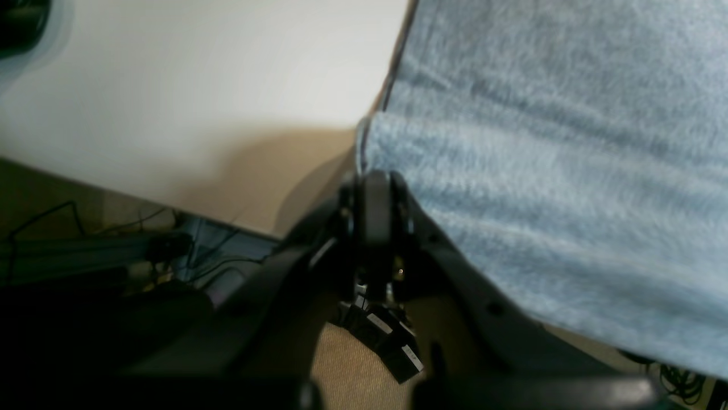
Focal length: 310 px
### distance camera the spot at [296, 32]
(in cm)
The camera is 20.0 centimetres from the spot at [296, 32].

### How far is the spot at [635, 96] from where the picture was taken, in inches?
I'd say 8.4 inches.

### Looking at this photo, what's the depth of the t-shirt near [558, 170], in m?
The camera is 0.205 metres from the t-shirt near [558, 170].

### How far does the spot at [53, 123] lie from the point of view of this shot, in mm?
The depth is 190 millimetres.

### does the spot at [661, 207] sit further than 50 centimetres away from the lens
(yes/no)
no

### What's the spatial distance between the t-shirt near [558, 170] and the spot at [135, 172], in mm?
Somewhere around 272 millimetres.

